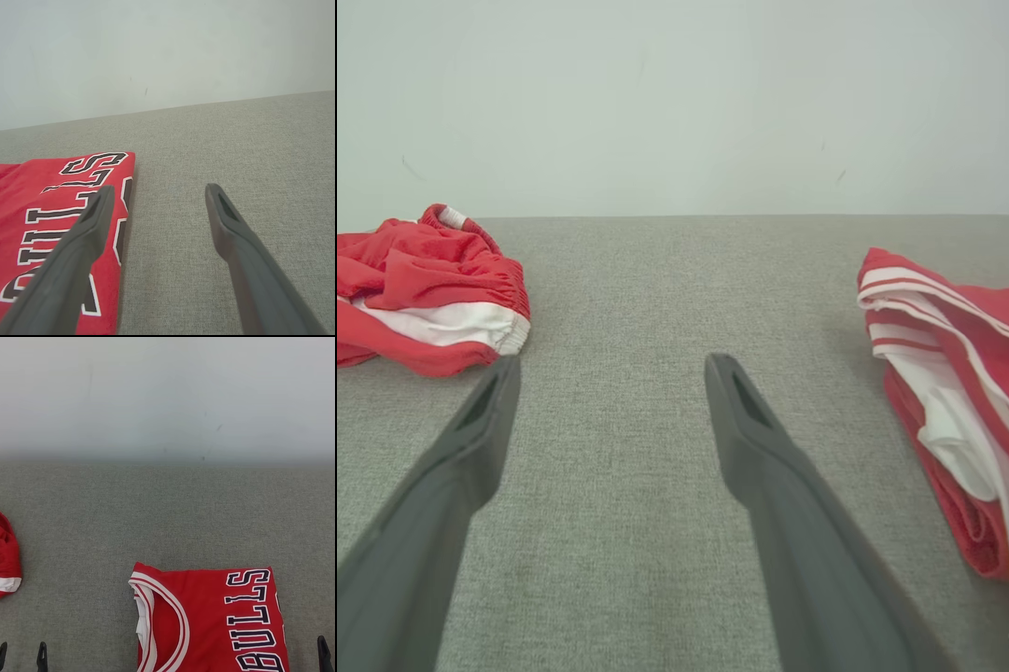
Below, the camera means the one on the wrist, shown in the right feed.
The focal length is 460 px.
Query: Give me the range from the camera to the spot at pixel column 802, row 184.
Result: 640 millimeters
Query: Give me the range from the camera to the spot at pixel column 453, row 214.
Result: 336 millimeters
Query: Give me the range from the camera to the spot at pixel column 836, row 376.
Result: 257 millimeters
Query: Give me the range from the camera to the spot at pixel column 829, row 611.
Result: 60 millimeters
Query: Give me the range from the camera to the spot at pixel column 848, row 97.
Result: 590 millimeters
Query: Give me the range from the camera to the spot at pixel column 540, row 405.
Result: 229 millimeters
